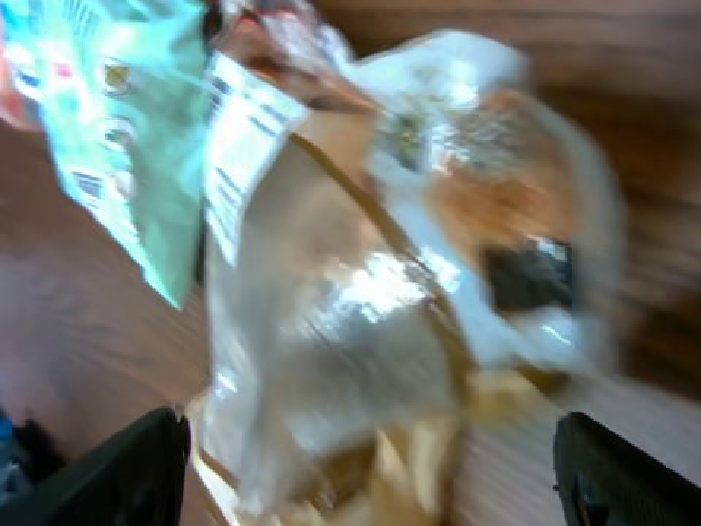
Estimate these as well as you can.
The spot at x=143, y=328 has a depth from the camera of 0.258 metres.
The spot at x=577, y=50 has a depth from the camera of 0.092 metres.
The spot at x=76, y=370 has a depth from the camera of 0.352 metres.
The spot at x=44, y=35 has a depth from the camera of 0.172 metres.
